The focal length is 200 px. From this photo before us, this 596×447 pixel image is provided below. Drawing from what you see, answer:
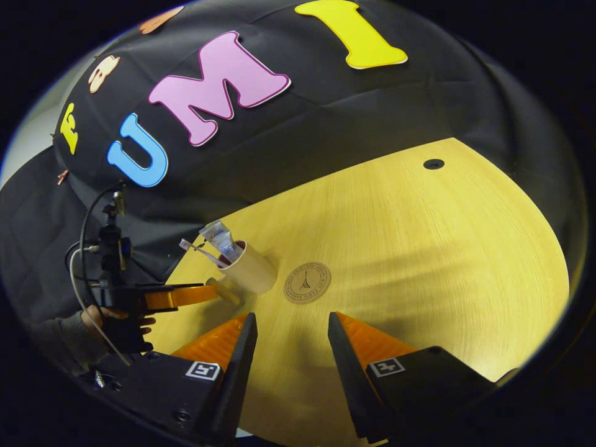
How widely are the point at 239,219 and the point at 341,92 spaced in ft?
1.877

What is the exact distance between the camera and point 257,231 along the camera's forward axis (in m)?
0.561

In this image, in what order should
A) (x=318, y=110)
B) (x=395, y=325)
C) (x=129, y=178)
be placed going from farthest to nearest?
(x=129, y=178) → (x=318, y=110) → (x=395, y=325)

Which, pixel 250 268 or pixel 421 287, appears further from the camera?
pixel 250 268

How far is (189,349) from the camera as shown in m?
0.083

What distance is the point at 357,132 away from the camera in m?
0.468

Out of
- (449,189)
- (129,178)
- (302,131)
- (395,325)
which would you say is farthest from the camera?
(129,178)

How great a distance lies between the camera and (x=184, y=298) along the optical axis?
0.237 m

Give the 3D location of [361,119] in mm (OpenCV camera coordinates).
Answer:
(166, -304, 434)

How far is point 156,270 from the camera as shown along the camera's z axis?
3.233 ft

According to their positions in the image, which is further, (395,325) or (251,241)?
(251,241)

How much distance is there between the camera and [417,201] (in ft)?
1.053

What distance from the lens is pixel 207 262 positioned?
615 mm

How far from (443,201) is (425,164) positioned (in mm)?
156

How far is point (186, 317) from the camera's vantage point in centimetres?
42.3

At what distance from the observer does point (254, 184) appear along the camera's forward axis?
65.3 cm

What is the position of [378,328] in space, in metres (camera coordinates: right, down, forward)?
(0.099, 0.141, 0.195)

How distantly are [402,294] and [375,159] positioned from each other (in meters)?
0.452

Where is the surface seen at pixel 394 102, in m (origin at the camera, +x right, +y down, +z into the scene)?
(0.249, -0.346, 0.374)

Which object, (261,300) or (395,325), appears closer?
(395,325)

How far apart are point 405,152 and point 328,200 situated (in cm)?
27.7

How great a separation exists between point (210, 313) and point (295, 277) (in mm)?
235

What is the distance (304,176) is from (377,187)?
25.9cm
